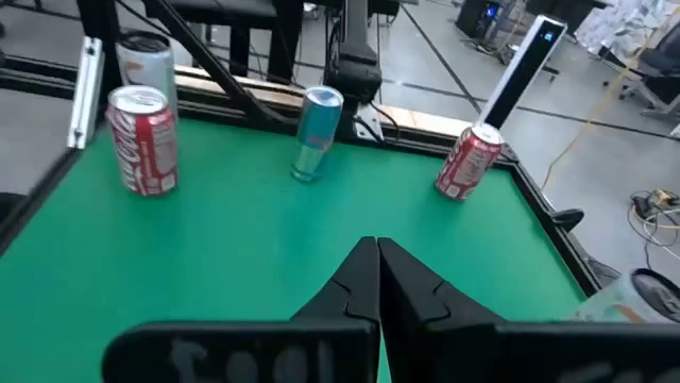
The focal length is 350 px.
depth at the pale can near (142, 47): 39 cm
the red can near (140, 116) longest visible dimension: 13 cm
